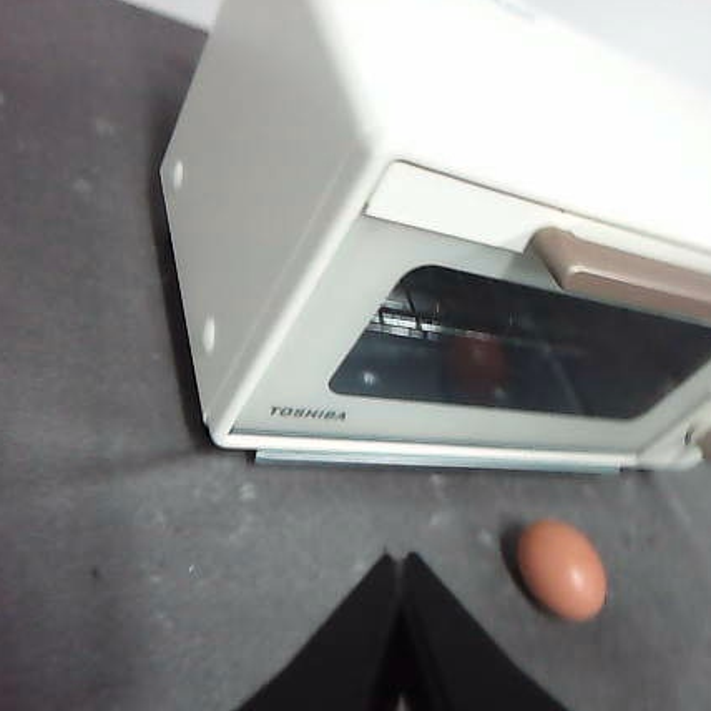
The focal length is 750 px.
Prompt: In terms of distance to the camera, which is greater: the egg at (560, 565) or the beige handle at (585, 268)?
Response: The egg

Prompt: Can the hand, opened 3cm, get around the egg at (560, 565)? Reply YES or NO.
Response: NO

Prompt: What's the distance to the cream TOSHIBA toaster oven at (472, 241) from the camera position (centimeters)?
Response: Roughly 29.2cm

